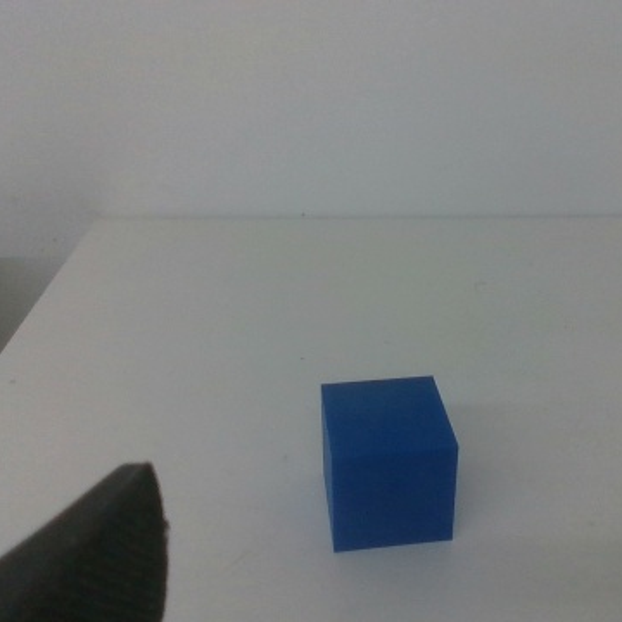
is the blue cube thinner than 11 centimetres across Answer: yes
